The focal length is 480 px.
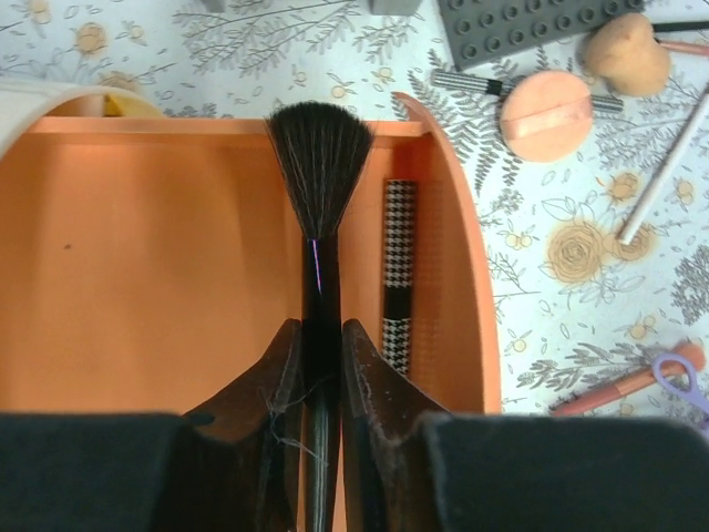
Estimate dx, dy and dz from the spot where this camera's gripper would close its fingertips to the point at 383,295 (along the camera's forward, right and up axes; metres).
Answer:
(0.012, 0.019, 0.010)

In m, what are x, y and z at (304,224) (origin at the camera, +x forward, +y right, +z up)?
(0.115, -0.012, 0.010)

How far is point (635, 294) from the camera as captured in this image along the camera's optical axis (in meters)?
0.359

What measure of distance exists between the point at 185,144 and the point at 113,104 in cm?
2.7

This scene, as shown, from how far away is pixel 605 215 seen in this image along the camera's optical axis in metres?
0.349

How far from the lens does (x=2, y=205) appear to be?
133mm

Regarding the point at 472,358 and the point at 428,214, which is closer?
the point at 472,358

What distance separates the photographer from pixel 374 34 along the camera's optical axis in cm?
31.9

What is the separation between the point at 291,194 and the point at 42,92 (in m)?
0.075

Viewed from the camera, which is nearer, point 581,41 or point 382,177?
point 382,177

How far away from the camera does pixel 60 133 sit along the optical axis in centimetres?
11.7

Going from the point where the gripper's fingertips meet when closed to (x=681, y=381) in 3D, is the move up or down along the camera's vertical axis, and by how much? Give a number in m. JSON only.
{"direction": "down", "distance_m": 0.067}

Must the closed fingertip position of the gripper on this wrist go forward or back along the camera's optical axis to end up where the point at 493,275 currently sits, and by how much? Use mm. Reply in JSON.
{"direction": "forward", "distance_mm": 198}

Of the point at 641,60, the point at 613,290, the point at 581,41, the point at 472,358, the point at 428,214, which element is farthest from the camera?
the point at 613,290

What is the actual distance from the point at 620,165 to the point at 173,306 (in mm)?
324

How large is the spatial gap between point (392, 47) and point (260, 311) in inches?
9.33

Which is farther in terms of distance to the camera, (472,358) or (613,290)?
(613,290)

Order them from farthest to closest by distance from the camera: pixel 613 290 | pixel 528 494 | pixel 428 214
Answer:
pixel 613 290, pixel 428 214, pixel 528 494

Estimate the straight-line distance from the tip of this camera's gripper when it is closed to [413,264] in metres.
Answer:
0.036

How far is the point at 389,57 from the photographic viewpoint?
1.055 feet

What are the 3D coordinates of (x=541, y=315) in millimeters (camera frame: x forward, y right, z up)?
(354, 134, -36)

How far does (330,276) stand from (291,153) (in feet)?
0.104

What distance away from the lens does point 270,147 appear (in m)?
0.146

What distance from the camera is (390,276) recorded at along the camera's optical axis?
160 millimetres

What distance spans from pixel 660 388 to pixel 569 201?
160 mm

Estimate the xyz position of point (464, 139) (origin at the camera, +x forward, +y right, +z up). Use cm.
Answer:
(33.3, 7.5, 8.7)

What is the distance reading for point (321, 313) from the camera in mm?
125
